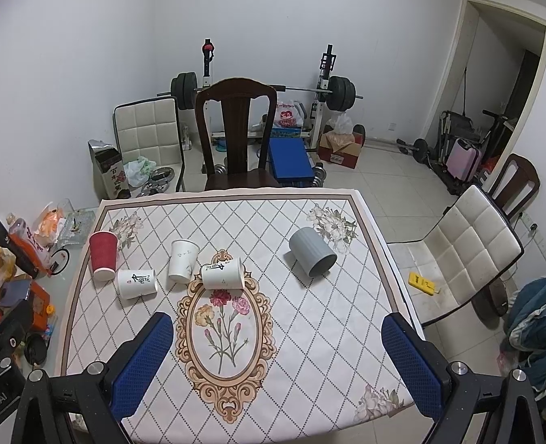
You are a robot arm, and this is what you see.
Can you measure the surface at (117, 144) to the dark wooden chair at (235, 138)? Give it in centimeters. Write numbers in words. Seventy-five centimetres
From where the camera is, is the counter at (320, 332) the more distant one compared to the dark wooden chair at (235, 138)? No
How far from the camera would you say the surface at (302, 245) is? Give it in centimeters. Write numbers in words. Fifty-nine centimetres
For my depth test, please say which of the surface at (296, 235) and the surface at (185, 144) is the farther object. The surface at (185, 144)
